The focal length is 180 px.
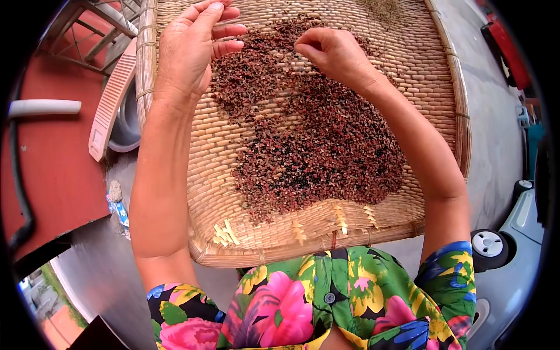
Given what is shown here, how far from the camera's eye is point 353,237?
0.27 meters

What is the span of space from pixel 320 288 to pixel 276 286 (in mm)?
59

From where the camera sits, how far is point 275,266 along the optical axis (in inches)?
9.74

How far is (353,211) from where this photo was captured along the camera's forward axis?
1.040 ft

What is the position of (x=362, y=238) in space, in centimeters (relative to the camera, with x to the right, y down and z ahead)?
(14.5, 9.5, 26.6)

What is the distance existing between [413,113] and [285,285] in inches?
10.84

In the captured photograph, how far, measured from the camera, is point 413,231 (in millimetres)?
242

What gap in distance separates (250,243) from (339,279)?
179mm

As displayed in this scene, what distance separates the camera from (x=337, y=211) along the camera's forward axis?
0.31 metres

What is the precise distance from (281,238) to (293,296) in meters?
0.14

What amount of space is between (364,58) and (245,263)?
0.34 meters

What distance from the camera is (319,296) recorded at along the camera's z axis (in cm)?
19.4

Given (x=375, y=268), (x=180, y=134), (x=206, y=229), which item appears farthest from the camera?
(x=206, y=229)

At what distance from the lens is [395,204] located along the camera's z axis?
33.0 cm

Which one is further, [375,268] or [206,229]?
[206,229]

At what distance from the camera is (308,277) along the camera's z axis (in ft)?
0.67

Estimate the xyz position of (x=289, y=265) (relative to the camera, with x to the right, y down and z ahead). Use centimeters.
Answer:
(2.0, 12.1, 24.3)

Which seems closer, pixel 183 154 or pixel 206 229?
pixel 183 154

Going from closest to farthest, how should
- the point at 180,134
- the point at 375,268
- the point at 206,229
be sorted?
the point at 180,134, the point at 375,268, the point at 206,229

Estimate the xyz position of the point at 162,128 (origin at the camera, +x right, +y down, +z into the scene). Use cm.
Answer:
(-9.8, -4.7, 13.0)

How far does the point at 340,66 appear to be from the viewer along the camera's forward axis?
16.9cm

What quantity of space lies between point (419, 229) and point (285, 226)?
26.0 cm
